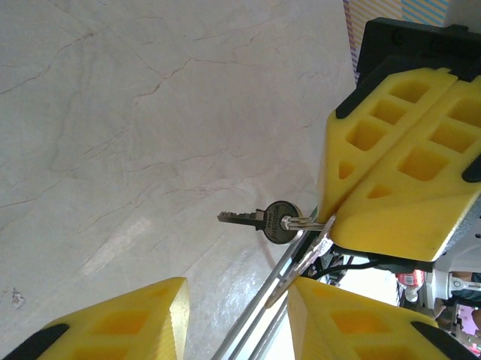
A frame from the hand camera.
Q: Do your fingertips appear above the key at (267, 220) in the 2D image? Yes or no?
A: No.
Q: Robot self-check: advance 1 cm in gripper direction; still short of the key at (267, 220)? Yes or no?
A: yes
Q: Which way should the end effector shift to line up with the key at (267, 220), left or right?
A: Should be right.
